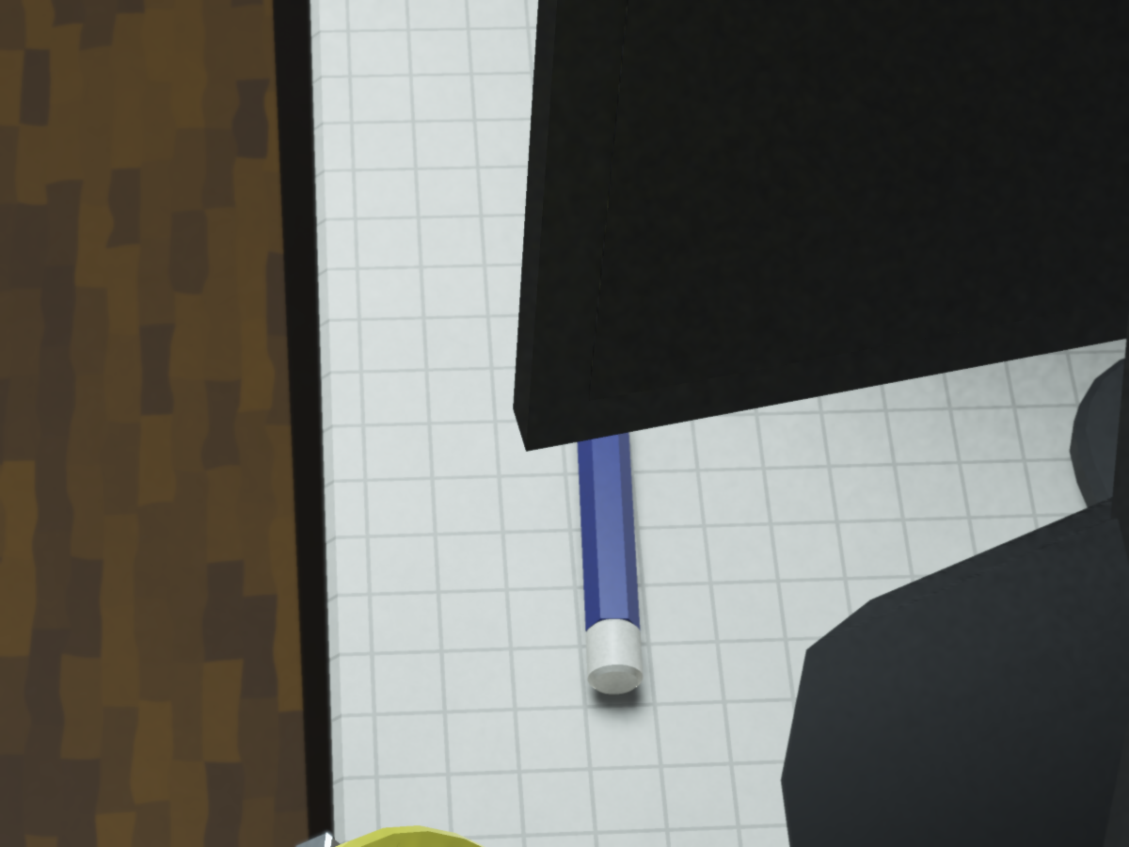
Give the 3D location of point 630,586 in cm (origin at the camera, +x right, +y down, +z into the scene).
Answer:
(1.3, 3.3, 60.1)

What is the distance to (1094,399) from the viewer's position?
0.632m

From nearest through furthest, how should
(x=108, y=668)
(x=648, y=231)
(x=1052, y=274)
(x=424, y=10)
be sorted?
(x=648, y=231) < (x=1052, y=274) < (x=424, y=10) < (x=108, y=668)

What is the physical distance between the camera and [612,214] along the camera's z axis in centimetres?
40.5

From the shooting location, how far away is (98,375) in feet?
5.830

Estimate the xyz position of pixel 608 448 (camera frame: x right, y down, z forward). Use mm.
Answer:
(9, 5, 618)

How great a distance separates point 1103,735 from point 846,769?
25 millimetres

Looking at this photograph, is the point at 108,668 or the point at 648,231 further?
the point at 108,668

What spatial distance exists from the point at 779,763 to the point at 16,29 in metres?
1.432

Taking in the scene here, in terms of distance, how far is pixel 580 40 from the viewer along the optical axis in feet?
1.231

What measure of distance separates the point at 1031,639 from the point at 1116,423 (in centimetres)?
37.2

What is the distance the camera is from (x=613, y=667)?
0.588 meters

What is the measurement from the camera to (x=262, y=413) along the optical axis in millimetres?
1767

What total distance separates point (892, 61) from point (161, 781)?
4.205 feet

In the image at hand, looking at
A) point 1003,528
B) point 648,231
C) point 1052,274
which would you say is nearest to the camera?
point 648,231

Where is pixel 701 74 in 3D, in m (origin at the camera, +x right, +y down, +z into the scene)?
(0.018, -0.045, 0.386)

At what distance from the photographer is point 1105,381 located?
635 mm

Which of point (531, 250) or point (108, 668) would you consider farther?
point (108, 668)

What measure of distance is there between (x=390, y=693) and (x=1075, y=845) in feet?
1.158

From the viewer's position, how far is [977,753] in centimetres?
26.0

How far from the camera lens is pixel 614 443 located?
2.031 ft
